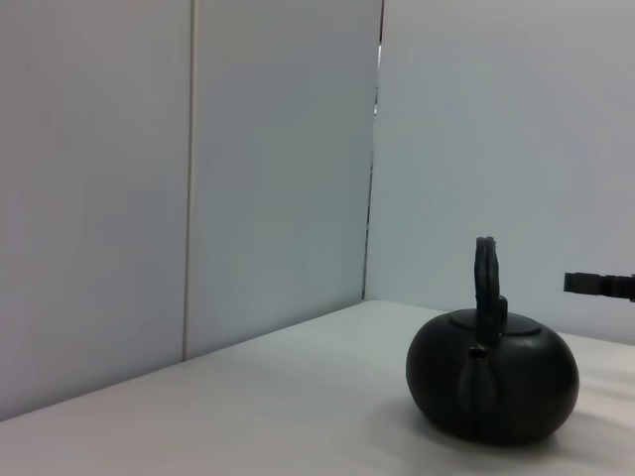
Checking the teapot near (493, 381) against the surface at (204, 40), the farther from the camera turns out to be the surface at (204, 40).
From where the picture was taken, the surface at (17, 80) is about 17.8 inches away.
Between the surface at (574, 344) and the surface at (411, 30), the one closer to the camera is the surface at (574, 344).
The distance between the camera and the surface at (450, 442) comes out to 18.4 inches.
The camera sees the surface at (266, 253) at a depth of 29.0 inches.
